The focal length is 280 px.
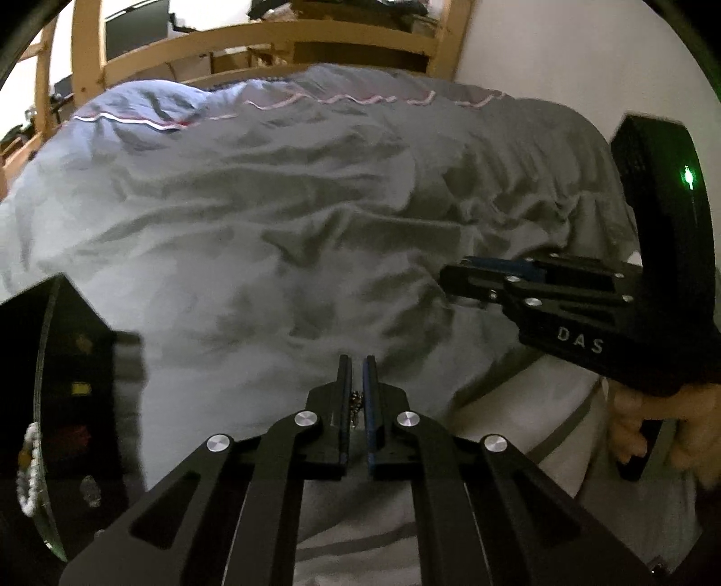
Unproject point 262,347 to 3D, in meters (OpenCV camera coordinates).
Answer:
(-0.054, 0.027, 0.149)

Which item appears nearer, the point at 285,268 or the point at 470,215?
the point at 285,268

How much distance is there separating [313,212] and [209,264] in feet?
0.298

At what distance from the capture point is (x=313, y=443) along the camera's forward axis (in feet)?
0.223

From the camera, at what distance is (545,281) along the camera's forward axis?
138 millimetres

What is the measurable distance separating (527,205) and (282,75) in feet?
2.198

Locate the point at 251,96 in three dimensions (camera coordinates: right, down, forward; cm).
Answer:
(-18.2, -34.7, 35.4)

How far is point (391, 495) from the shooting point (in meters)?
0.092

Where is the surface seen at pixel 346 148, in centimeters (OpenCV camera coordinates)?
(-1.2, -15.5, 25.6)

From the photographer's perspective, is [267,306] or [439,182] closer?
[267,306]

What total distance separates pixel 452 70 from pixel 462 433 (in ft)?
3.571

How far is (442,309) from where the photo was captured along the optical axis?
18.3 cm

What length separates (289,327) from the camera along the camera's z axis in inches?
6.27

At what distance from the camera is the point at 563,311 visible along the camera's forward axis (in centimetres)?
8.5

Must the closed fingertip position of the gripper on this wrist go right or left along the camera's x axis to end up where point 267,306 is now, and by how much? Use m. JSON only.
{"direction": "left", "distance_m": 0.054}

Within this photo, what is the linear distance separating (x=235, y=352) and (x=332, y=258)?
0.290ft

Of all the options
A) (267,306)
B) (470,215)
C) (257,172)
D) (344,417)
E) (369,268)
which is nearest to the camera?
(344,417)

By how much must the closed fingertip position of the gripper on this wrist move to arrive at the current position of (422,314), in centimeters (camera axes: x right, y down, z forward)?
(4.2, -2.5, 4.5)

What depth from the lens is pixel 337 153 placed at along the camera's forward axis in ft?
0.827

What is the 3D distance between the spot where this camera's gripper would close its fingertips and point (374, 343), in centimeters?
3.4

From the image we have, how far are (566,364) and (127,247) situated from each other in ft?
1.121

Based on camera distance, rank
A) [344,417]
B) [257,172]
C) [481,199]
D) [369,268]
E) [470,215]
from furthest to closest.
[481,199] → [470,215] → [257,172] → [369,268] → [344,417]

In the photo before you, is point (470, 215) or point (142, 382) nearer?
point (142, 382)

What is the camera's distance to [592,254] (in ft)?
0.791

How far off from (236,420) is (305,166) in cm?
22.1

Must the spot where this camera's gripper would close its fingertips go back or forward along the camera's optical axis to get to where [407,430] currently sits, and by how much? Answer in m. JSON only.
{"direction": "back", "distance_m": 0.060}

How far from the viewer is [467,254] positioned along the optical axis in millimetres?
217
